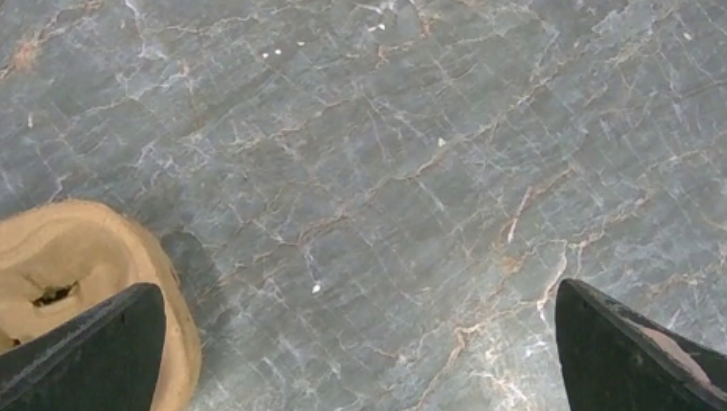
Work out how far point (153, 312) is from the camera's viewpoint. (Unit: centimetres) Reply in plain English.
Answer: Along the camera's viewing axis, point (153, 312) is 14.1 cm out.
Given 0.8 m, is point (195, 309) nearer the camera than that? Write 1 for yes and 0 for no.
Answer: 1
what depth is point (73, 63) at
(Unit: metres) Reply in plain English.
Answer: The estimated depth of point (73, 63) from the camera is 0.366 m.
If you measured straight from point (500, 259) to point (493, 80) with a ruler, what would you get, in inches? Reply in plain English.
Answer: The real-world distance between point (500, 259) and point (493, 80) is approximately 4.1 in.
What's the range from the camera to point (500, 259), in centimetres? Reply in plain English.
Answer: From the viewpoint of this photo, point (500, 259) is 37.4 cm away.
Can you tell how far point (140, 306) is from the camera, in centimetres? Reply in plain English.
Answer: The estimated depth of point (140, 306) from the camera is 13.2 cm.
